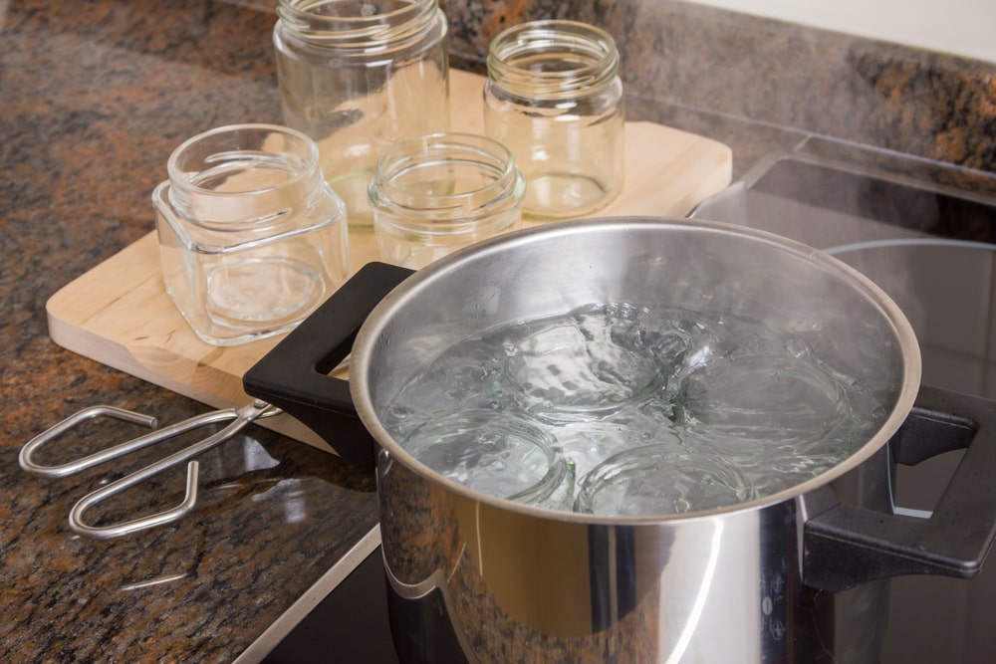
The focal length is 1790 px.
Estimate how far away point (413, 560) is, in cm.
62.1
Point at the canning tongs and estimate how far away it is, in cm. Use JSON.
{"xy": [147, 471], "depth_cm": 75.4}
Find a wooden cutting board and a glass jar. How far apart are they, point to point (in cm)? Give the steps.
Wooden cutting board: at (210, 374), depth ≈ 81.6 cm
Glass jar: at (248, 232), depth ≈ 83.4 cm
Difference across the image ≈ 6.7 cm
Depth difference = 83.4 - 81.6 = 1.8 cm
Total distance = √(difference across the image² + depth difference²) = √(6.7² + 1.8²) = 6.9 cm
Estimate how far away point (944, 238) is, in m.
0.916
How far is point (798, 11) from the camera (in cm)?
100.8
